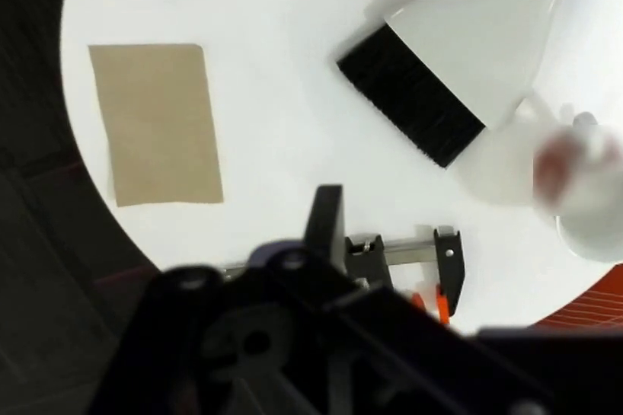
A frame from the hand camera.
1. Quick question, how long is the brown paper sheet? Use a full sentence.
In the real world, the longest dimension of the brown paper sheet is about 16.0 cm.
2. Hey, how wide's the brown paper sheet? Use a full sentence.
Side to side, the width of the brown paper sheet is about 10.1 cm.
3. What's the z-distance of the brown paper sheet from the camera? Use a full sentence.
The brown paper sheet has a depth from the camera of 51.9 cm.
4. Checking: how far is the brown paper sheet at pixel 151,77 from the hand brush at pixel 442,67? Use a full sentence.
The vector from the brown paper sheet at pixel 151,77 to the hand brush at pixel 442,67 has a length of 26.9 cm.
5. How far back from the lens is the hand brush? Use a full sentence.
The camera sees the hand brush at a depth of 49.4 cm.
